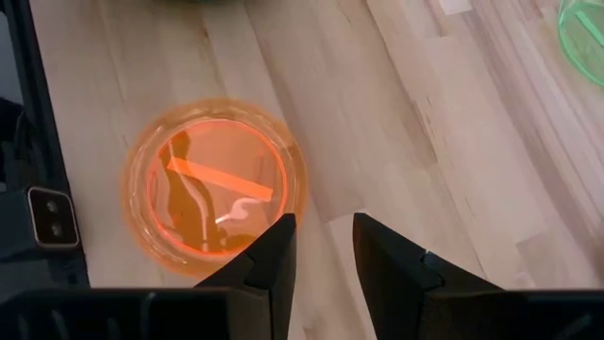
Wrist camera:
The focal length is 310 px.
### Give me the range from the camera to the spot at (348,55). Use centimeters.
33.1 cm from the camera.

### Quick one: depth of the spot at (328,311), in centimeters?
Roughly 26.4 cm.

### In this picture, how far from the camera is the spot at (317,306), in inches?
Roughly 10.3 in.

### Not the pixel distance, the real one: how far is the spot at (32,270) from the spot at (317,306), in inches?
~8.8 in

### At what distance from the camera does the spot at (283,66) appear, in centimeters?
That's 31.5 cm.

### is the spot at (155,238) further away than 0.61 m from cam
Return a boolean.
False

